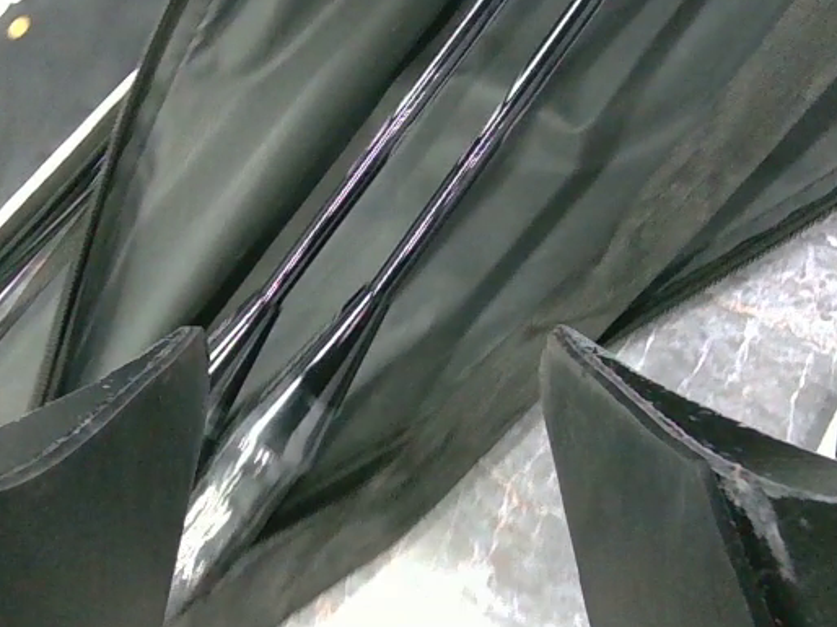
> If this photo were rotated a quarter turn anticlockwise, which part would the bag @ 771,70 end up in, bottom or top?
Top.
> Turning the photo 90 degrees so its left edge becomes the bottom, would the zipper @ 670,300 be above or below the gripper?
Above.
